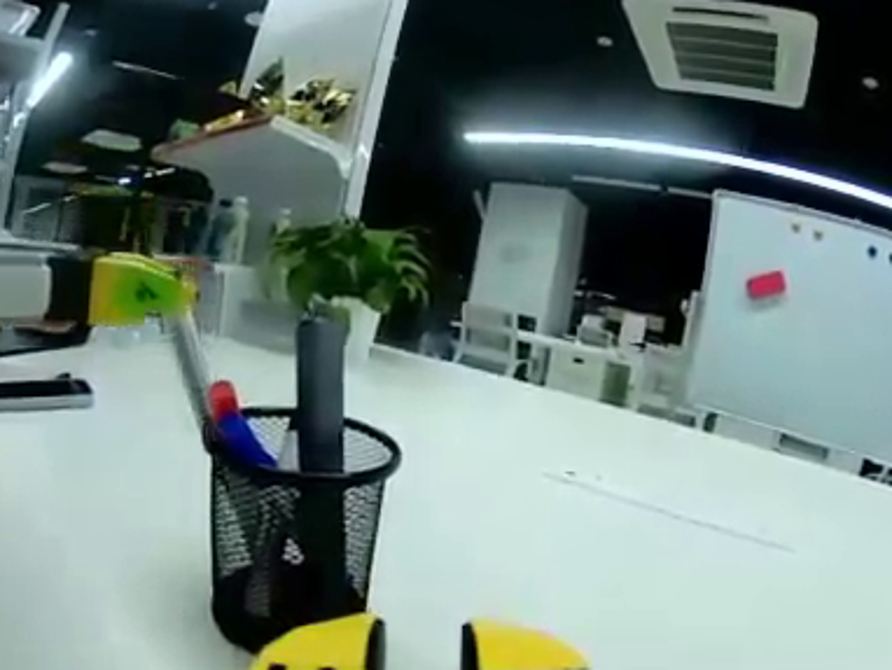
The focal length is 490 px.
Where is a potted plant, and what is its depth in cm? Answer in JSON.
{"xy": [356, 267], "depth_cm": 93.5}
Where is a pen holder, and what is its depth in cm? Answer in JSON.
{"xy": [290, 533], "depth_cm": 18.0}
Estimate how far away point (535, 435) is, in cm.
69.7
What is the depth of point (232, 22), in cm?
258.9
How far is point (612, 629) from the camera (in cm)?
25.2
